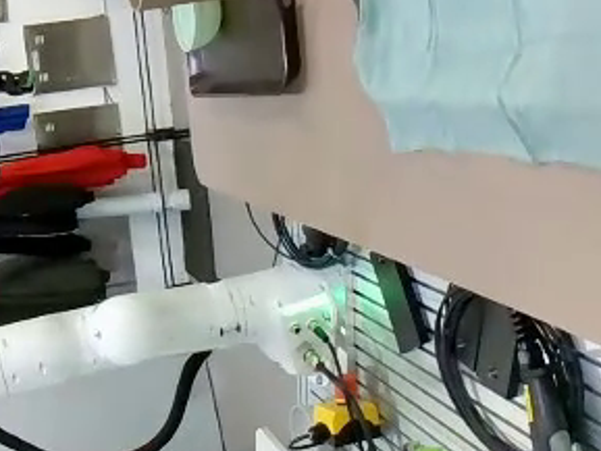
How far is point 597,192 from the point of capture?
476 millimetres

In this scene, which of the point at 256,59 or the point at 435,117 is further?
the point at 256,59

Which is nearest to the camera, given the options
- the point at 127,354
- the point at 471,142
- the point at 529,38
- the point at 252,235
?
the point at 529,38

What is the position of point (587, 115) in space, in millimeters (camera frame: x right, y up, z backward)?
(177, 68, -439)

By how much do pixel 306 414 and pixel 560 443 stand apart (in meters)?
0.635

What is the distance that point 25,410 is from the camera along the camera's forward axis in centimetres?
422.2

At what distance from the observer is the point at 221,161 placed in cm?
118.0

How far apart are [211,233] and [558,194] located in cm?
383.8

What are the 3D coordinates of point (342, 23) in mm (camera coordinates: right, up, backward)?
(46, 205, -751)

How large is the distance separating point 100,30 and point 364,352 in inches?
148.28

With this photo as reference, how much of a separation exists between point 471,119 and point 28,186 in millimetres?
3988

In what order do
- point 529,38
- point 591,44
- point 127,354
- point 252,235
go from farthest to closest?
point 252,235
point 127,354
point 529,38
point 591,44

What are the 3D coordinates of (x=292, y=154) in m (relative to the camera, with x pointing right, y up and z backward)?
(-0.009, 0.087, -0.928)

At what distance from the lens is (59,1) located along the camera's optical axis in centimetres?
424.4

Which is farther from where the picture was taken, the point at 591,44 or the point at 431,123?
the point at 431,123

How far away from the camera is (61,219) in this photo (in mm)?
4313

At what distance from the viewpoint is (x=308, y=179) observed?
0.889 meters

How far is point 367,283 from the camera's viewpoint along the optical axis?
110.3 cm

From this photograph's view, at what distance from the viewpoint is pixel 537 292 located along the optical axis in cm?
54.6

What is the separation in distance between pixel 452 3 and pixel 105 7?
417.7 cm

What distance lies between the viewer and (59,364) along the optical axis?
1.050m

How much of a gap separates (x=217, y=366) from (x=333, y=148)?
3896 mm

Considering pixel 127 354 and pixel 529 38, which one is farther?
pixel 127 354
